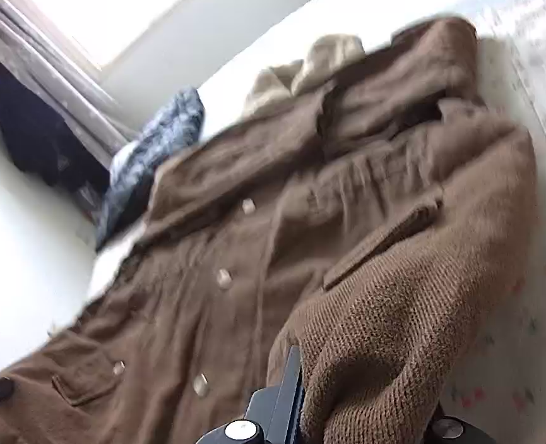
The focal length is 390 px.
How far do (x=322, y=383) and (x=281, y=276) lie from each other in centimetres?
23.0

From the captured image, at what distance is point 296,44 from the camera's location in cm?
109.1

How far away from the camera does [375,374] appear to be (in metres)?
0.083

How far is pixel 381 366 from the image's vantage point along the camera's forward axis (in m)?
0.083

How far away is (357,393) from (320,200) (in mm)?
271

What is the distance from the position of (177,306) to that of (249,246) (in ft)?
0.331

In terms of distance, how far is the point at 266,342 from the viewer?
0.280 metres

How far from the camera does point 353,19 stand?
0.908 m

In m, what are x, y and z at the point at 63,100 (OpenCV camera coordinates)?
(-1.271, -0.719, 1.994)

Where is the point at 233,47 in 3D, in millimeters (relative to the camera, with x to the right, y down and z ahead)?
(-309, -1179, 2453)

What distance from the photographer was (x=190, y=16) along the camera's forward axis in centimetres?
229.9

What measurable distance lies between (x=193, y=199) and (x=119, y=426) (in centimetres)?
32.5

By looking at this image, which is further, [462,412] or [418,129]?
[418,129]

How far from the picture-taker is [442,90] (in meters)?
0.312

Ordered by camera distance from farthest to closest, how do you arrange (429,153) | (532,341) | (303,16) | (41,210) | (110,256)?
(41,210), (303,16), (110,256), (429,153), (532,341)

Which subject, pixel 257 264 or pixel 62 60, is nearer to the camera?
pixel 257 264

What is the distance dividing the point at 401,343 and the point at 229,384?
0.733 ft

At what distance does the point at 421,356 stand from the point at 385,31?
75.6 cm

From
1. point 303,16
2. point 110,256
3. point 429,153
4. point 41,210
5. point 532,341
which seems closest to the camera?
point 532,341

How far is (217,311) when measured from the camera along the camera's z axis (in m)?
0.347

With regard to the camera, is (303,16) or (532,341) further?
(303,16)

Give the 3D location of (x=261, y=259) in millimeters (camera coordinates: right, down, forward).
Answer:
(-10, 34, 347)

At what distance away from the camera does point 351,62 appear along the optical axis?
0.500m
